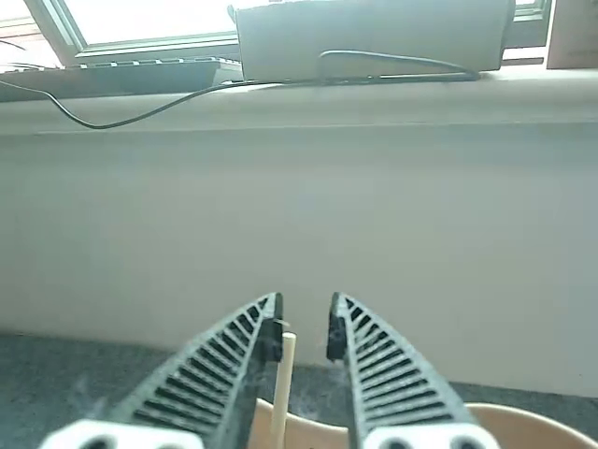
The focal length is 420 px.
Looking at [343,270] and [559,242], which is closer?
[559,242]

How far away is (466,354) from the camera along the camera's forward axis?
39.4 centimetres

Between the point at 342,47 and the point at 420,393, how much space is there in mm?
250

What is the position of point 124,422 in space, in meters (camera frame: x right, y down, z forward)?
(-0.034, 0.036, 0.077)

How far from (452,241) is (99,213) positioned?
0.355 meters

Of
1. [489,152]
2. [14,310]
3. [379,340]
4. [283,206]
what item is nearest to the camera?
[379,340]

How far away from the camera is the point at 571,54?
25.4 centimetres

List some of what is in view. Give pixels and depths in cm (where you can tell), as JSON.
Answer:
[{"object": "single chopstick", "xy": [280, 392]}, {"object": "window sill", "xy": [280, 88]}, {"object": "white wall", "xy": [300, 205], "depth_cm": 38.2}]

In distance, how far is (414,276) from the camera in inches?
14.99

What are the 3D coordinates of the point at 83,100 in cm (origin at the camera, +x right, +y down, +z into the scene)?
(-20.8, -11.4, 38.8)

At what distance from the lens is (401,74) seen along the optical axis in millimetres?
298

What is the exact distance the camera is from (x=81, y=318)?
472 millimetres

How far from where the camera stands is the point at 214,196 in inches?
15.82

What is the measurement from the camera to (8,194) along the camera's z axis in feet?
1.530

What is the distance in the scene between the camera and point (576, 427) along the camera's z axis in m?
0.303

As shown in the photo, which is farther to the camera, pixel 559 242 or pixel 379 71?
pixel 559 242

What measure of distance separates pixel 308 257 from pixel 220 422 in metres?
0.323

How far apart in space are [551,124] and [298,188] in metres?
0.200
